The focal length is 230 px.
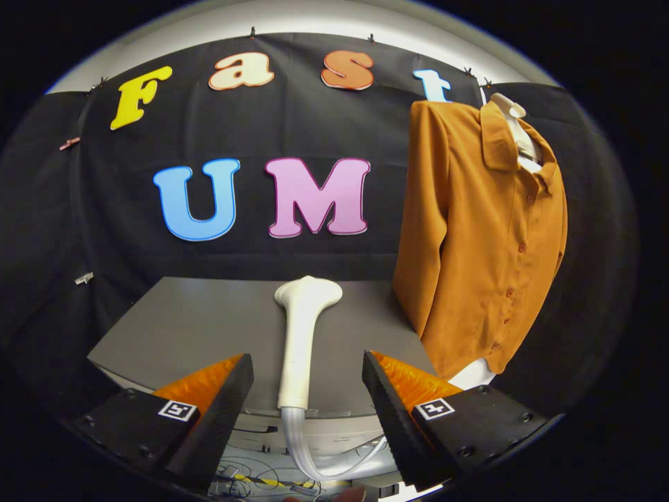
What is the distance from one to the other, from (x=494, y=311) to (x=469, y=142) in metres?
0.332

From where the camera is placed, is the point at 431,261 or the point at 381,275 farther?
the point at 381,275

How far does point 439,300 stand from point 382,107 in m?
0.791

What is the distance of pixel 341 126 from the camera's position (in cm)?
67.8

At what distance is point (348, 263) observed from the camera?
895mm

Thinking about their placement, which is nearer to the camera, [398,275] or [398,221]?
[398,275]

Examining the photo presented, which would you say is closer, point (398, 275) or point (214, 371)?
point (214, 371)

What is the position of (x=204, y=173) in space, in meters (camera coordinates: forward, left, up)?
(0.618, 0.415, 0.297)

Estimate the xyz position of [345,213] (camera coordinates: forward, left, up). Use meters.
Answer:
(0.796, -0.042, 0.154)

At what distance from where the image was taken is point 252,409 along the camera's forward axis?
0.616 ft

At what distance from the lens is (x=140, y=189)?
549 millimetres

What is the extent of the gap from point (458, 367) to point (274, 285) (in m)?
0.447

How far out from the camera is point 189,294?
397 mm

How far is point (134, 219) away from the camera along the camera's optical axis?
57.9 centimetres

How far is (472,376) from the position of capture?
0.390 m

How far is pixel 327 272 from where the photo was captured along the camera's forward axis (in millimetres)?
885

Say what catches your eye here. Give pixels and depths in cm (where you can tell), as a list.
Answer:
- tabletop [187, 328]: 30.4 cm
- white form [514, 115]
- black cloth wall [68, 230]
- clear ribbed hose [305, 454]
- garment steamer [301, 335]: 28.1 cm

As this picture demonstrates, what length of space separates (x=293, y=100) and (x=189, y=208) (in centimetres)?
55.4
